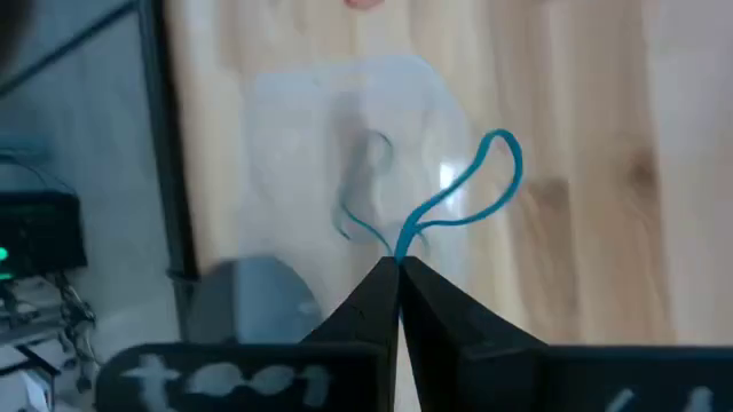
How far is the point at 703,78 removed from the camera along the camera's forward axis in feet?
0.609

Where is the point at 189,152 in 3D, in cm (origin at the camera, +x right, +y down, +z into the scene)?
(-18.9, -6.1, 38.9)

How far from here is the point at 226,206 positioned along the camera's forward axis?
0.367 m

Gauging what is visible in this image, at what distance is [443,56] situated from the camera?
0.250 m

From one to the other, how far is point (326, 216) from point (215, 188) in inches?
5.47

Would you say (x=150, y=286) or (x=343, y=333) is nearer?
(x=343, y=333)

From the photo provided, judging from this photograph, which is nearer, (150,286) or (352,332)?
(352,332)

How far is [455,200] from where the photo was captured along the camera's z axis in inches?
9.99

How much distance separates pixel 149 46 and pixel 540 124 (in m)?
0.392

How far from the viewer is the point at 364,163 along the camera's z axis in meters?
0.286

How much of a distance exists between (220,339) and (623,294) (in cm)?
32.4

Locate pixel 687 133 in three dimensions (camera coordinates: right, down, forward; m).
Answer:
(0.165, -0.040, 0.190)

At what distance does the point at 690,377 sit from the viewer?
36mm

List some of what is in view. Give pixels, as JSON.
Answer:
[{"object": "blue-grey rubber band", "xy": [494, 172]}]

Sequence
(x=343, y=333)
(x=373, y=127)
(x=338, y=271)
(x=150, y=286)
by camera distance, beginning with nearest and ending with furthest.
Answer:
(x=343, y=333) < (x=373, y=127) < (x=338, y=271) < (x=150, y=286)

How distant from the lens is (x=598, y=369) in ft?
0.115

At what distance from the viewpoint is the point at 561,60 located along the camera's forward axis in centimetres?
21.6

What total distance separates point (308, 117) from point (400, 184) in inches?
3.97
